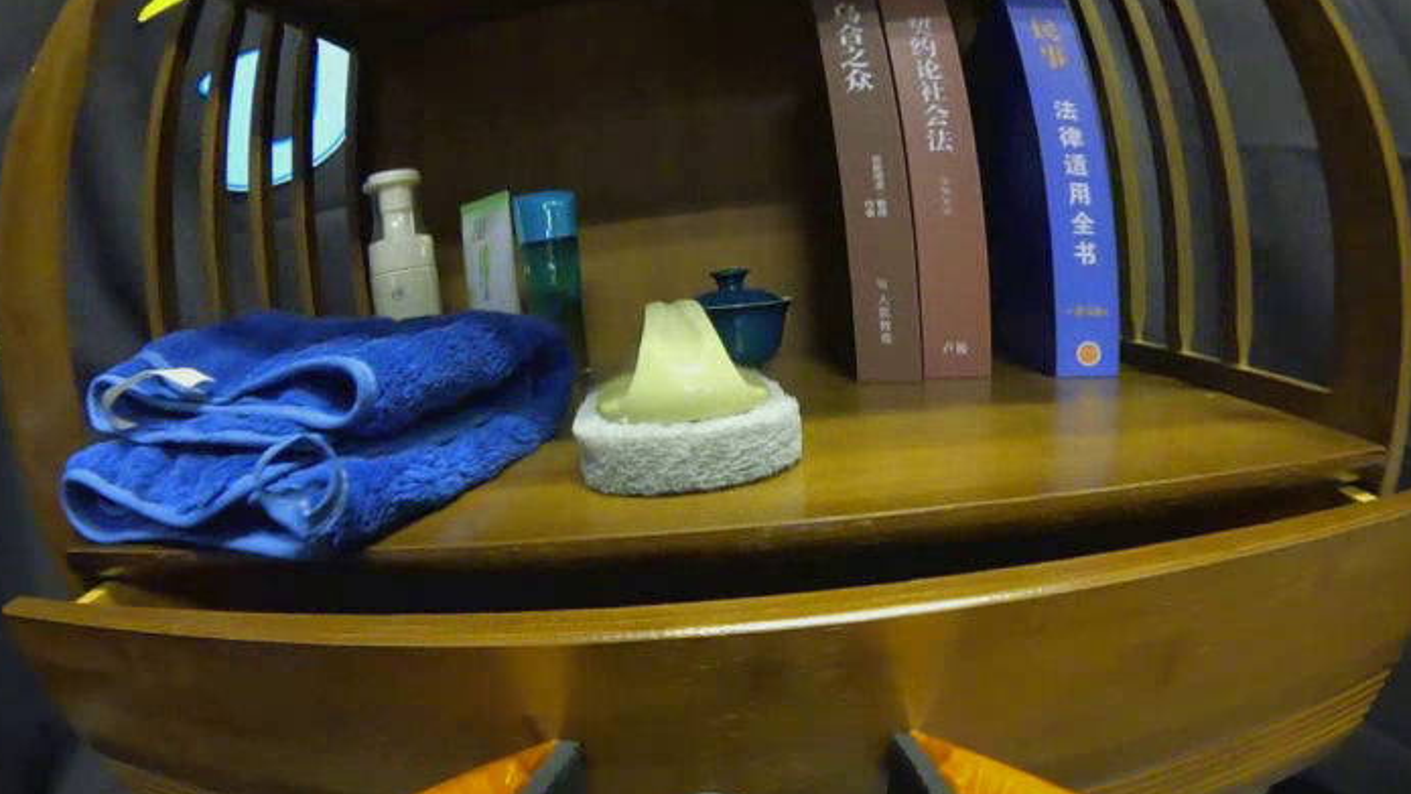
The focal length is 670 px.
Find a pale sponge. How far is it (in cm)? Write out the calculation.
Location: (648, 457)
Opposite edges: (579, 449), (801, 422)
Span in pixels = √((801 − 579)² + (449 − 422)²) = 224 px
Real span ≈ 6.7 cm
Depth = focal length × real span ÷ span in pixels = 670 × 6.7 ÷ 224 = 20.0 cm
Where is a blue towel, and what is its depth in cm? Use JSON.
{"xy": [360, 417], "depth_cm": 17.3}
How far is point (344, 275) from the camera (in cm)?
41.3
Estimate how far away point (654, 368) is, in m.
0.20
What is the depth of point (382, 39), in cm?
37.3
